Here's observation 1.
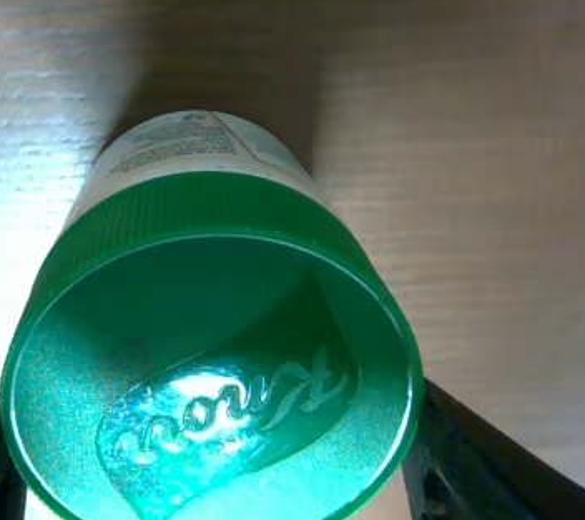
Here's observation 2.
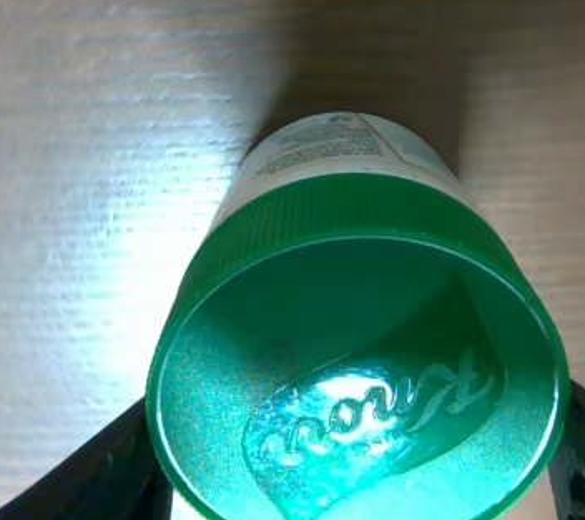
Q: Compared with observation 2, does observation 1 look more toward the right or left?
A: right
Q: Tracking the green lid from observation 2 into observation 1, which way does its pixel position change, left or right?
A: left
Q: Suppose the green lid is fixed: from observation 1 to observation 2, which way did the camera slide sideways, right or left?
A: left
